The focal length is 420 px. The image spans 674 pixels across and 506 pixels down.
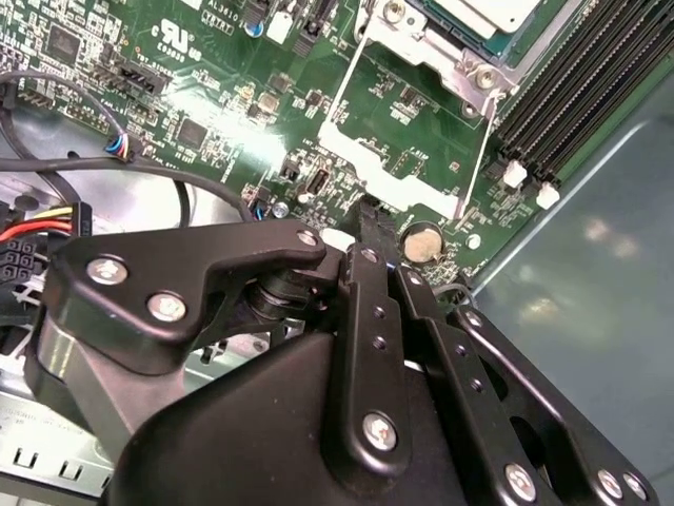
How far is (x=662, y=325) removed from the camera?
13.6cm

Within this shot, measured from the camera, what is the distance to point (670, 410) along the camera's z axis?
0.125 meters

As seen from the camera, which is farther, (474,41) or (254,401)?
(474,41)

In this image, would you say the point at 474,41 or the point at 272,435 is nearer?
the point at 272,435

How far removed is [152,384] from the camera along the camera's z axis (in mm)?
69

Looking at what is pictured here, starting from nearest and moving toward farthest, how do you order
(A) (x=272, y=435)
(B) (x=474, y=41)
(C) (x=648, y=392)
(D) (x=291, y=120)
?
1. (A) (x=272, y=435)
2. (C) (x=648, y=392)
3. (B) (x=474, y=41)
4. (D) (x=291, y=120)

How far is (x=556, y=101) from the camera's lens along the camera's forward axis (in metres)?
0.178

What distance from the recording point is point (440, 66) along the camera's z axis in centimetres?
16.5

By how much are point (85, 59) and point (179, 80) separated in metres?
0.038

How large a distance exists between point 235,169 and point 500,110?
123 mm

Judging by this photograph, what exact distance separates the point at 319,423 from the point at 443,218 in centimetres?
15.8

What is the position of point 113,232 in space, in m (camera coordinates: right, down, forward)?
(-0.122, -0.010, 0.227)

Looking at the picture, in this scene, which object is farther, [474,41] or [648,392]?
[474,41]

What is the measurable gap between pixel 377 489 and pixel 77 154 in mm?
213

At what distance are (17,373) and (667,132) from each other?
0.884ft

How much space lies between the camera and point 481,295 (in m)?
0.222

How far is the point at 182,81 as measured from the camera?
0.175 metres

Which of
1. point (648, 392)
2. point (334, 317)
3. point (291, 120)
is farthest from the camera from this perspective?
point (291, 120)

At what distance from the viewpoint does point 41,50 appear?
0.168m

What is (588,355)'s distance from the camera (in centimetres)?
15.5

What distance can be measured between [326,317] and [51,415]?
130mm

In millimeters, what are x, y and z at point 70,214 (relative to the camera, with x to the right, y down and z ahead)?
(-110, -15, 172)

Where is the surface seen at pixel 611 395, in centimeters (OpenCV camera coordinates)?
(9.4, 5.0, 14.1)
